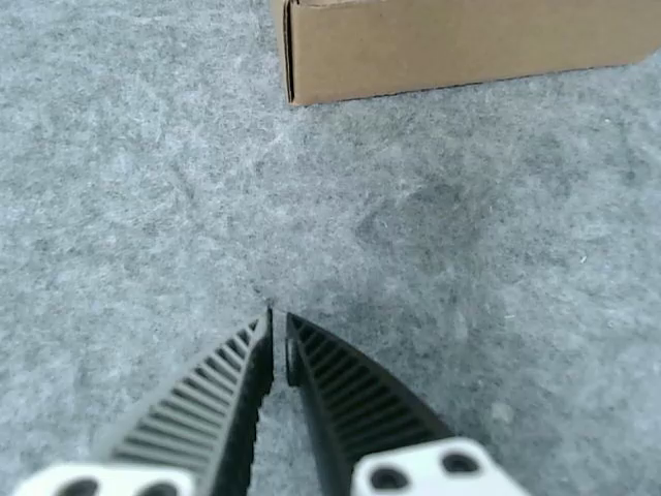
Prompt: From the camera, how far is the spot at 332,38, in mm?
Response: About 136 millimetres.

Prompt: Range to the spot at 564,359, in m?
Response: About 0.144 metres.

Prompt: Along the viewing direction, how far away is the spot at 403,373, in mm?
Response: About 143 millimetres.

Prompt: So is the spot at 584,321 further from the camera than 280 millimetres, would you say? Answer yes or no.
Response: No.

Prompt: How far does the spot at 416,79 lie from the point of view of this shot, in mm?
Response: About 158 millimetres.

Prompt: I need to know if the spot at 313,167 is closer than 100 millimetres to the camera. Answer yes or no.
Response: No.

